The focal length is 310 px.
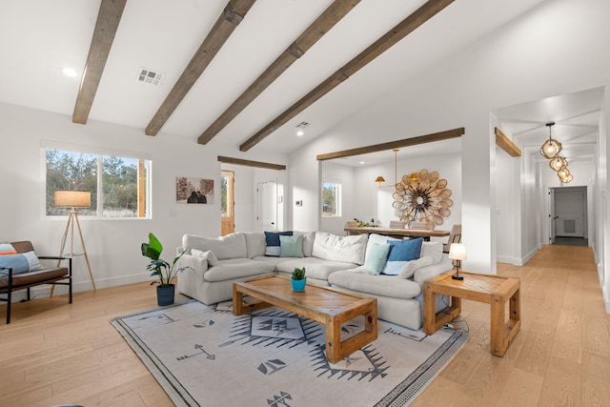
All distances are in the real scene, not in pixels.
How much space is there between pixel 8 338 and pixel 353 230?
603 cm

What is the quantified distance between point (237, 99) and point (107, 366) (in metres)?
3.83

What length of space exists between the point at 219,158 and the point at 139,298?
3.11 meters

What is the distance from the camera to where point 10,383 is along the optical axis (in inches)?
86.5

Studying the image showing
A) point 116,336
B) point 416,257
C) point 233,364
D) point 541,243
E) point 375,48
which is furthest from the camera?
point 541,243

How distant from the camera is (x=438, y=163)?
804 centimetres

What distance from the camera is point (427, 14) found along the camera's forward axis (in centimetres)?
382

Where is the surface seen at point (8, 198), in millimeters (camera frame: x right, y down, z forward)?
(-3957, -64, 4098)

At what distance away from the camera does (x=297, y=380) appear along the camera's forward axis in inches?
85.7

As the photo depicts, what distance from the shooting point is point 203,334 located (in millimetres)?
2996

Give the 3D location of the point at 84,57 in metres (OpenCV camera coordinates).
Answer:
(-2.50, -1.65, 3.49)

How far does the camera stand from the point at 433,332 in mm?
2939

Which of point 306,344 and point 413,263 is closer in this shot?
point 306,344

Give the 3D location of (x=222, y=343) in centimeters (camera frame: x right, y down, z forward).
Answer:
(-74, 126, 278)

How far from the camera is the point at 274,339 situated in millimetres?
2855

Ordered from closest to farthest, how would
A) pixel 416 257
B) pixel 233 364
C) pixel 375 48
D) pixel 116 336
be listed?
pixel 233 364
pixel 116 336
pixel 416 257
pixel 375 48

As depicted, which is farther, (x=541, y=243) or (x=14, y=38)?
(x=541, y=243)

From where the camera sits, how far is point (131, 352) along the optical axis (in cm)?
265

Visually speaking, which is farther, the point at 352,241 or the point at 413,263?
the point at 352,241

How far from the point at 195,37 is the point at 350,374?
12.1 feet

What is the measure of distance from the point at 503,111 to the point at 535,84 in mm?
521

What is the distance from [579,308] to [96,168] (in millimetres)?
7015

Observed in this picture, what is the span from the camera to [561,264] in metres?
6.40
